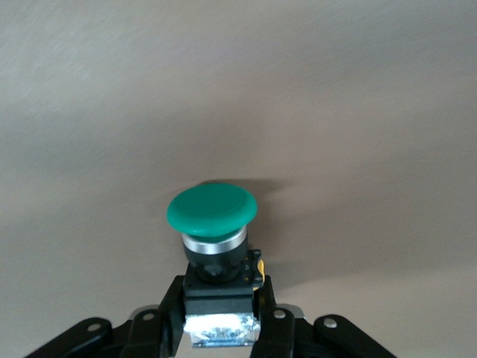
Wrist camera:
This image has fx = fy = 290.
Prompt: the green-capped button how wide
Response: 3.7cm

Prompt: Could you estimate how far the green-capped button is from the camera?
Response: 11.7cm

